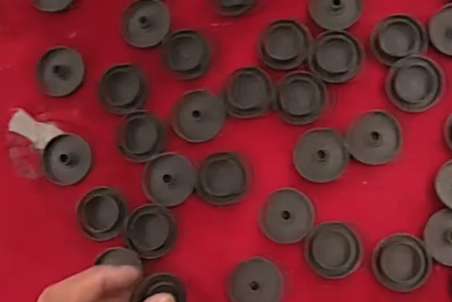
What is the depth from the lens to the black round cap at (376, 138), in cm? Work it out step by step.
Edges: (345, 138), (402, 138)
Real span across the view ≈ 3.5 cm
Span in the image = 402 - 345 = 57 px
Focal length ≈ 540 px
Distance = focal length * real span / span in the image = 540 * 3.5 / 57 = 33.2 cm
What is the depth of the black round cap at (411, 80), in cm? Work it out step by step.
Edges: (385, 84), (444, 84)
Real span across the view ≈ 3.6 cm
Span in the image = 444 - 385 = 59 px
Distance = focal length * real span / span in the image = 540 * 3.6 / 59 = 32.9 cm
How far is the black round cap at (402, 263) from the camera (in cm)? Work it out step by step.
Edges: (402, 233), (402, 292)
Real span across the view ≈ 3.5 cm
Span in the image = 292 - 233 = 59 px
Distance = focal length * real span / span in the image = 540 * 3.5 / 59 = 32.0 cm
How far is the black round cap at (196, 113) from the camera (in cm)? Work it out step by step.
Edges: (172, 115), (226, 115)
Real span across the view ≈ 3.4 cm
Span in the image = 226 - 172 = 54 px
Distance = focal length * real span / span in the image = 540 * 3.4 / 54 = 34.0 cm
